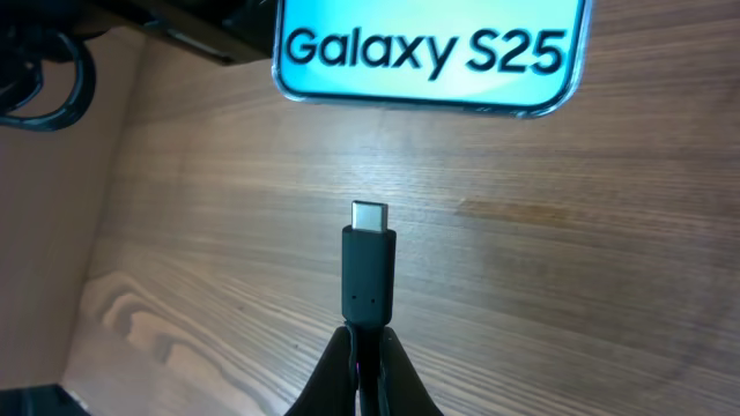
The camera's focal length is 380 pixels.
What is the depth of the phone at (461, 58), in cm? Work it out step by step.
True span ≈ 7.0 cm
Opposite edges: (273, 58), (583, 58)
Span in the image = 583 - 273 = 310 px
Depth = focal length · true span / span in the image = 380 · 7.0 / 310 = 8.6 cm
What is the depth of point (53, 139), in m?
0.685
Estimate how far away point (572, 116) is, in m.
0.302
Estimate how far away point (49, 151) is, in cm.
68.1
